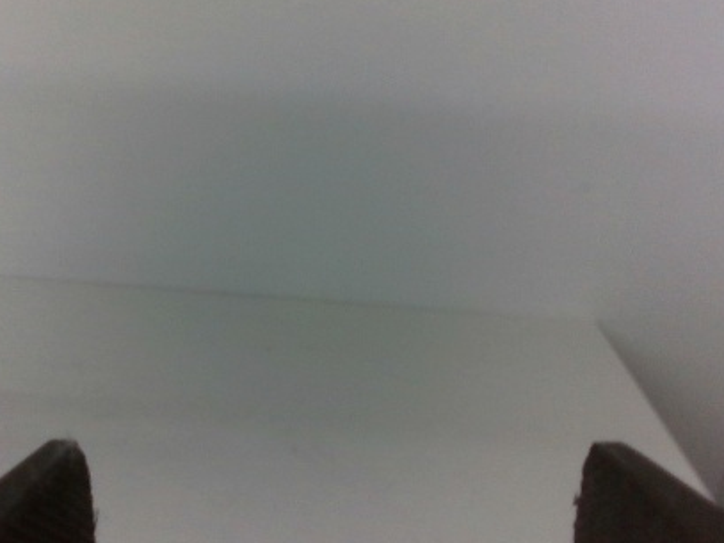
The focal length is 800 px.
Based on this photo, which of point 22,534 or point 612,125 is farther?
point 612,125

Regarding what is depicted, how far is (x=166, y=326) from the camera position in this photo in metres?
0.578

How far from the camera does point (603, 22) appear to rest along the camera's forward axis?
23.68 inches

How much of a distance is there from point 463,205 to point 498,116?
0.247 ft

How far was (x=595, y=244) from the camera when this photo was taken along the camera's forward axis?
675 mm

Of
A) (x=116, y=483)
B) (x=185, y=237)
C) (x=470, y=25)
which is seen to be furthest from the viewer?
(x=185, y=237)

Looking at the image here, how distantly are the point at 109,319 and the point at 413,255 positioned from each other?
25.2cm

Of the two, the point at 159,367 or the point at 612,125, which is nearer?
the point at 159,367

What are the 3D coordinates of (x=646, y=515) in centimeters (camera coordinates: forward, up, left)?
(10.1, -3.0, -3.4)

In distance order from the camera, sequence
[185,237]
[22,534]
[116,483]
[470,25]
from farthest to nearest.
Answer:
1. [185,237]
2. [470,25]
3. [116,483]
4. [22,534]

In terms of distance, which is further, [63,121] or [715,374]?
[715,374]

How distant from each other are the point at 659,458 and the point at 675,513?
1.449 feet

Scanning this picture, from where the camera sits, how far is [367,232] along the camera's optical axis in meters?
0.665

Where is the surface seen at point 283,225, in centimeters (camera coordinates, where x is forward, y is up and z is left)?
(66.2, 3.8, 6.5)

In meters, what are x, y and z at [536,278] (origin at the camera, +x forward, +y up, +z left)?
(0.687, -0.006, -0.145)

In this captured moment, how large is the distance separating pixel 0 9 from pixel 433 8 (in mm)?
319

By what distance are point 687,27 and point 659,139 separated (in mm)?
83

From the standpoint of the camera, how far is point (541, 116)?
62.9 cm

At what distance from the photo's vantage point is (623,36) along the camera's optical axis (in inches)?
23.88

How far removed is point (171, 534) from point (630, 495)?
32.3 centimetres

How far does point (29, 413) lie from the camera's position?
46.2 centimetres

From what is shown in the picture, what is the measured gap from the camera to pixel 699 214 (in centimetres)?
66.6

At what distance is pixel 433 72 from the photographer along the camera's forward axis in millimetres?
611
